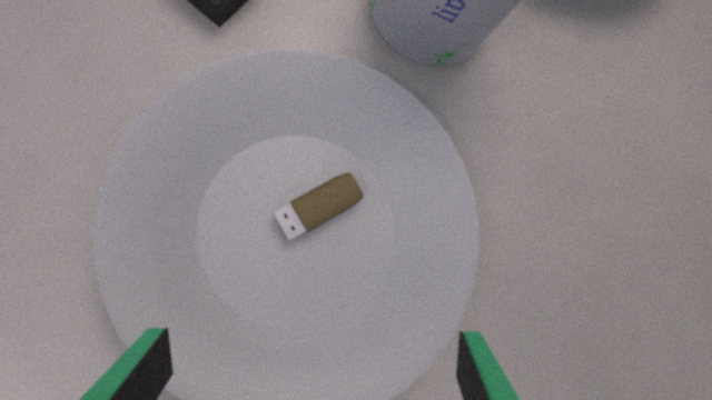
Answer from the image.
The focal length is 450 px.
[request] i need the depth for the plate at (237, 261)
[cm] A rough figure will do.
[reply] Roughly 19 cm.
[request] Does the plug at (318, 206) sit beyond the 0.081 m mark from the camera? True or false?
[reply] True.
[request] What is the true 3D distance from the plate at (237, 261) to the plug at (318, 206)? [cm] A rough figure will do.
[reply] approx 4 cm
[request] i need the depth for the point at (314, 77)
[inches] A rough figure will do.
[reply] About 8 in.
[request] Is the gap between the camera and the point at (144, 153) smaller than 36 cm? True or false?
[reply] True.
